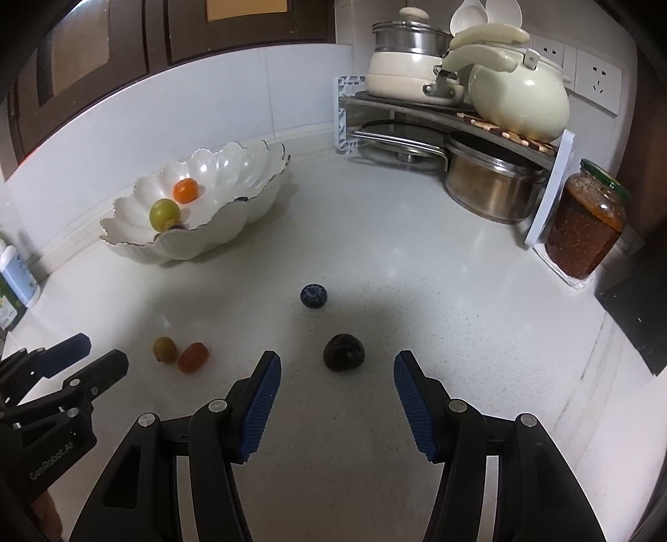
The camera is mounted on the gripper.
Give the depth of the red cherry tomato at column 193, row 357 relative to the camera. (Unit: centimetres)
Maybe 17.6 cm.
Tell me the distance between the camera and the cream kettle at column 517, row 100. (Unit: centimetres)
Looks like 19.0 cm.
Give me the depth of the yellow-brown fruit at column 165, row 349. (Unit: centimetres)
Approximately 17.4 cm.
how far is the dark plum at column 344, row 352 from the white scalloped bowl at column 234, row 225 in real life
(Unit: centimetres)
roughly 17.1 cm
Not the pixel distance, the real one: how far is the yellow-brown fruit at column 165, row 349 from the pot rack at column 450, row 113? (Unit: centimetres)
44.5 cm or so.
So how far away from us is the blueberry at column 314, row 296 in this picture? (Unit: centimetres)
About 21.4 cm.
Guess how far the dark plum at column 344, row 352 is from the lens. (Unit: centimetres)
Close to 16.9 cm.
